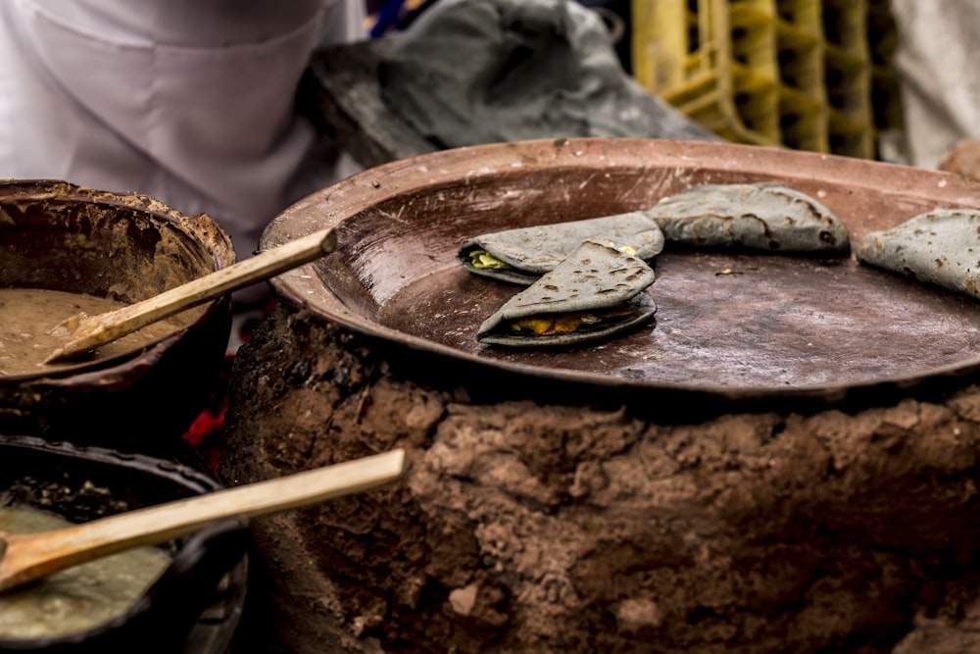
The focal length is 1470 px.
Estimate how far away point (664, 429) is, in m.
0.890
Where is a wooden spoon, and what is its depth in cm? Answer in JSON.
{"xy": [187, 294], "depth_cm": 94.8}
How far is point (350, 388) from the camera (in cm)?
95.3
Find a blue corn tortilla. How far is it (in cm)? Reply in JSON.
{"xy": [555, 246], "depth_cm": 113.8}
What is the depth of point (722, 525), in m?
0.882
